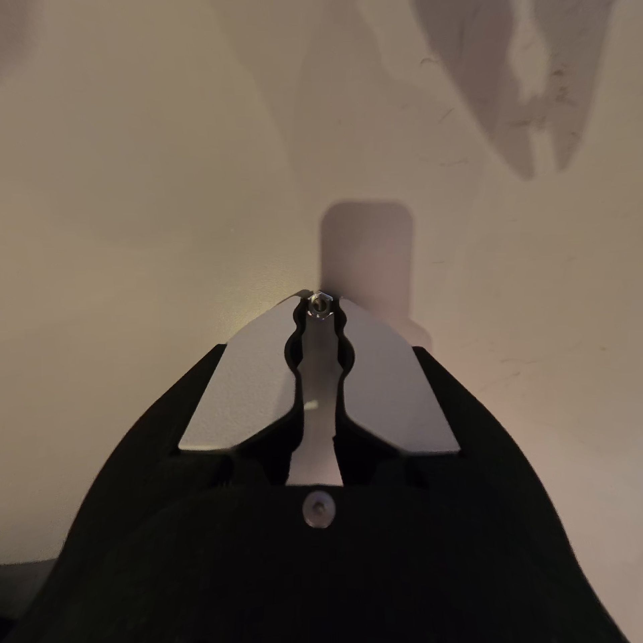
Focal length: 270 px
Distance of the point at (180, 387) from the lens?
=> 77 mm
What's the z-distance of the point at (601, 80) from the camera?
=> 137 mm
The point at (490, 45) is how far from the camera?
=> 133 mm
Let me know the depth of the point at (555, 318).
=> 151 mm
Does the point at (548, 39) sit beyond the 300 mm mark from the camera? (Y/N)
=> N
